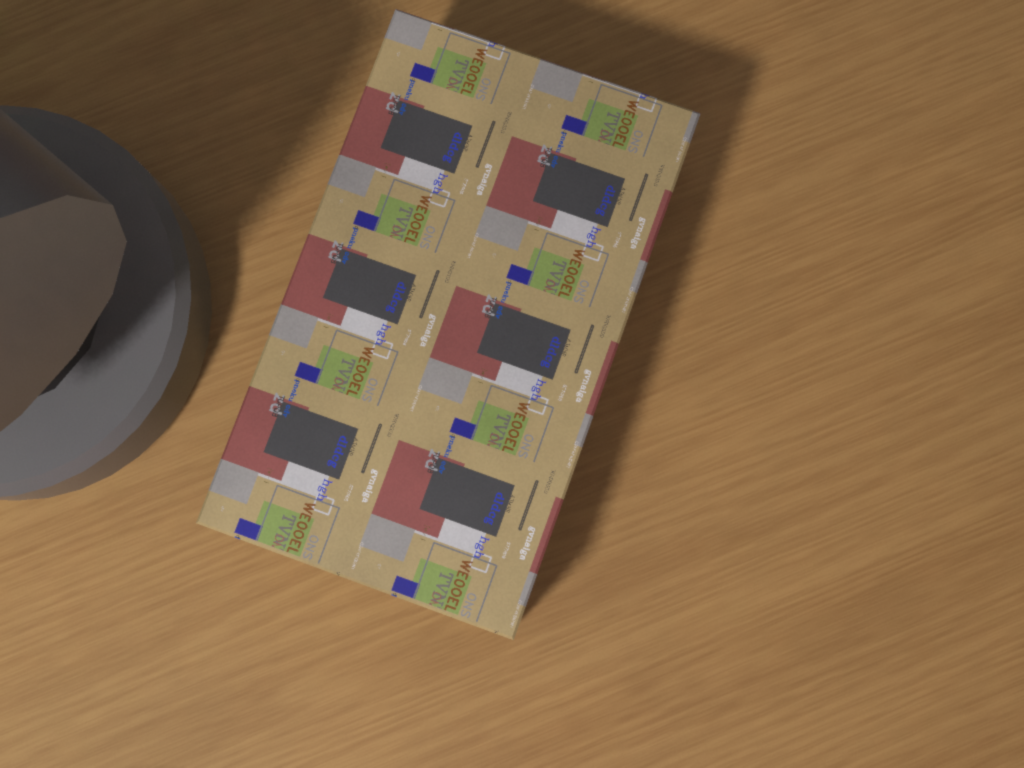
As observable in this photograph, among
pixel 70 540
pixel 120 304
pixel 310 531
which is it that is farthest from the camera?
pixel 70 540

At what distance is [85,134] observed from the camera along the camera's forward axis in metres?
0.41

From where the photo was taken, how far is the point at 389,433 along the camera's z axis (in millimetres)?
374

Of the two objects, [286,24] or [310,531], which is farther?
[286,24]

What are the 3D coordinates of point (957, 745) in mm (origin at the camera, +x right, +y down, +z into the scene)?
(150, 122, 416)

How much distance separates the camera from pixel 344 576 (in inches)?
14.53

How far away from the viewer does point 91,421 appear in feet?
1.30

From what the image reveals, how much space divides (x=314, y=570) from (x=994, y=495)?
0.773 feet

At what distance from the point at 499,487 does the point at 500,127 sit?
4.40 inches

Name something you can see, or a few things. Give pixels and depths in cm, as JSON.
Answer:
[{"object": "box", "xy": [451, 323], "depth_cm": 37.8}]

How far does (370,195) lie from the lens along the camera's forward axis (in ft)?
1.26

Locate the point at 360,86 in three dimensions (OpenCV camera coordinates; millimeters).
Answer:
(-55, -107, 446)

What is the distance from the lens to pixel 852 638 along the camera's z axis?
42.1 cm

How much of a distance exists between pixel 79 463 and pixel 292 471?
77 millimetres

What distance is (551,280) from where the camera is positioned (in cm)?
37.9

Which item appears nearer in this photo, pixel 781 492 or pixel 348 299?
pixel 348 299

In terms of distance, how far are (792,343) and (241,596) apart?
0.21m

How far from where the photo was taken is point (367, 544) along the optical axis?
37.0 centimetres
